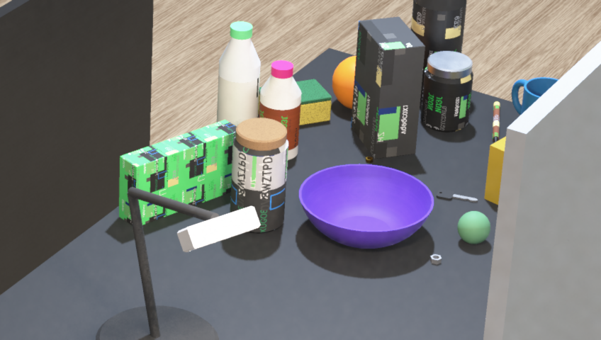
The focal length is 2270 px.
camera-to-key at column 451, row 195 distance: 3.05 meters
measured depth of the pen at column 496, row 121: 3.23 meters
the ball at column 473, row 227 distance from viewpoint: 2.92 meters
